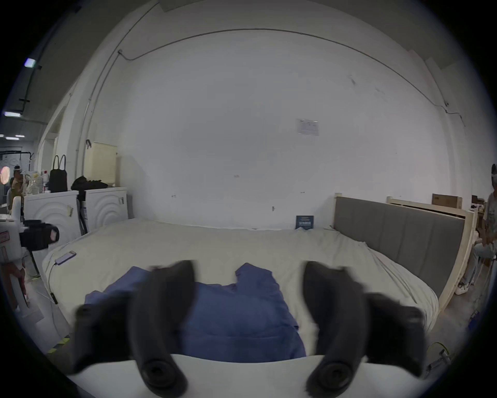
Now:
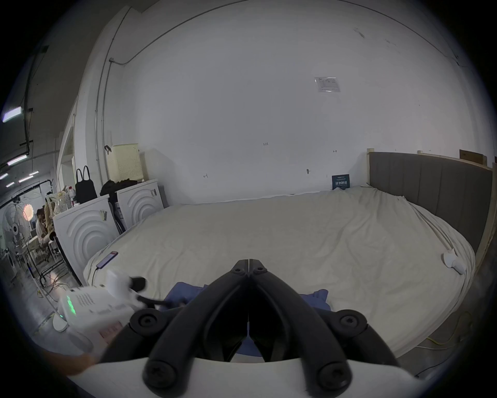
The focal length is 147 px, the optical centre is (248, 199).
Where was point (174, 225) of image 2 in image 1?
[133, 240]
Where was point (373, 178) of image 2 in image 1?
[337, 221]
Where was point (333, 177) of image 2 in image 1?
[297, 217]
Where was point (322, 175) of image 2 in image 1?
[286, 214]
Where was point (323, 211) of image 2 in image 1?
[280, 251]
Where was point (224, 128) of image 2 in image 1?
[201, 153]
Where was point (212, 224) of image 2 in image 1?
[169, 247]
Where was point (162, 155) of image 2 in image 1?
[137, 165]
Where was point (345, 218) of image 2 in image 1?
[299, 261]
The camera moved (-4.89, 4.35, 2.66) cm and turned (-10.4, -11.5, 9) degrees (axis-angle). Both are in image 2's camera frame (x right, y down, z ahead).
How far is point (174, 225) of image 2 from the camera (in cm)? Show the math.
Match in image 1: (133, 240)
Lens distortion: too large to triangulate
Depth ≈ 90.6 cm
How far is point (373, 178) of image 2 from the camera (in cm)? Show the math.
Match in image 1: (337, 221)
Lens distortion: too large to triangulate
Depth ≈ 92.9 cm
